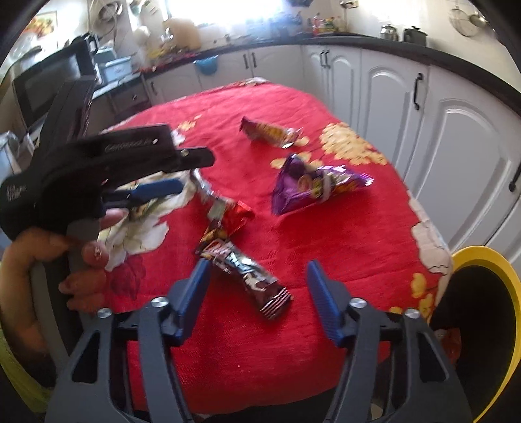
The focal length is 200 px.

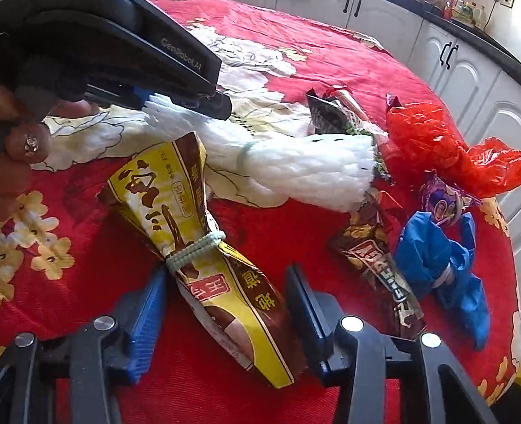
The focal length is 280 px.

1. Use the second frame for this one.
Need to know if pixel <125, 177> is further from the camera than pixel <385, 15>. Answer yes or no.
No
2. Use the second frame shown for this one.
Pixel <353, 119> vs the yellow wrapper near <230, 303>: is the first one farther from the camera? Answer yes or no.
Yes
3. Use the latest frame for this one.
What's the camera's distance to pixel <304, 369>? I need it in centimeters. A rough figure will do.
10
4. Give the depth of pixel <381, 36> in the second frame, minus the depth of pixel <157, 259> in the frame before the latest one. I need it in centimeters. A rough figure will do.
112
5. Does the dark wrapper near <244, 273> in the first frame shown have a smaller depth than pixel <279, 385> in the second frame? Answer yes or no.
No
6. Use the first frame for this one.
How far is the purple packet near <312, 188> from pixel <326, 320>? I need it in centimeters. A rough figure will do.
10
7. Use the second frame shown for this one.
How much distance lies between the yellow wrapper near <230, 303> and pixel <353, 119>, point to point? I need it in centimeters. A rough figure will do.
13
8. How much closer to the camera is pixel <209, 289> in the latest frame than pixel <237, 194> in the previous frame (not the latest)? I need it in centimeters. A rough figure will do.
8
